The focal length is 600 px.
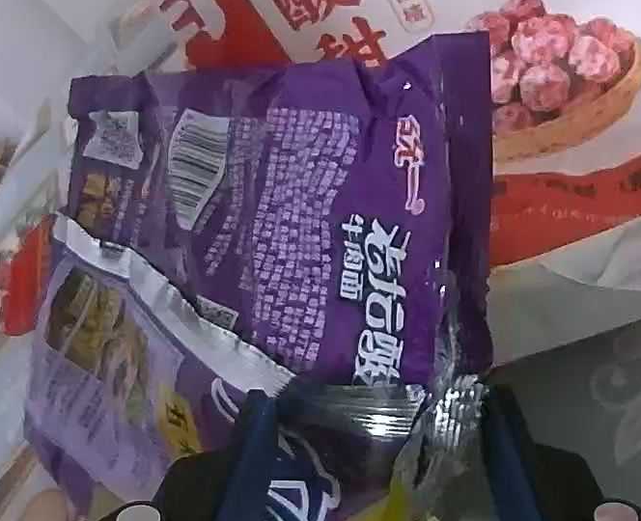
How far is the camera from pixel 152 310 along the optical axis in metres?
0.176

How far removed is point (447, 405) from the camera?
10.4 cm

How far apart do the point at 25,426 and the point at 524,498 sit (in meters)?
0.224

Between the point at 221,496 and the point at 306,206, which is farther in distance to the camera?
the point at 306,206

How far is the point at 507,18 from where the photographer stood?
16.5 centimetres

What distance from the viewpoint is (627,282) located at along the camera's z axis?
104mm

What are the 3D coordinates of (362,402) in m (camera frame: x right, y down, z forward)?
(0.008, 0.027, 0.109)

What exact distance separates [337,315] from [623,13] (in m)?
0.131

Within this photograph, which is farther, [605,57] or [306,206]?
[605,57]

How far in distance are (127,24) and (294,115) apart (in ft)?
1.377

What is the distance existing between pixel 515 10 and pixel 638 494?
0.140 m

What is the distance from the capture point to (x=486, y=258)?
10.2 cm

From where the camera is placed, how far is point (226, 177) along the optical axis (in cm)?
15.2

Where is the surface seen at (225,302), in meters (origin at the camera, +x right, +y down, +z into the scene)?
(-0.023, 0.010, 0.141)

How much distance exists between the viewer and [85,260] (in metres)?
0.228

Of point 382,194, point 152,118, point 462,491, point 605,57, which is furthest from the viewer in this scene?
point 152,118

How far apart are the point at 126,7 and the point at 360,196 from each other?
1.656 feet

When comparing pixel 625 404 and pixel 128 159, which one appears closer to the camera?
pixel 625 404

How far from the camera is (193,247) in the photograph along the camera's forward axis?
15.8 centimetres

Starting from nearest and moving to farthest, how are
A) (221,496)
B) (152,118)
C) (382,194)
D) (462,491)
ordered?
1. (221,496)
2. (382,194)
3. (462,491)
4. (152,118)

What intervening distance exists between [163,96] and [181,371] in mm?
96

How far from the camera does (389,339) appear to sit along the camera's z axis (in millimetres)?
107

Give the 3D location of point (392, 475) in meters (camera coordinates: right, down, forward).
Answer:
(0.013, 0.041, 0.108)
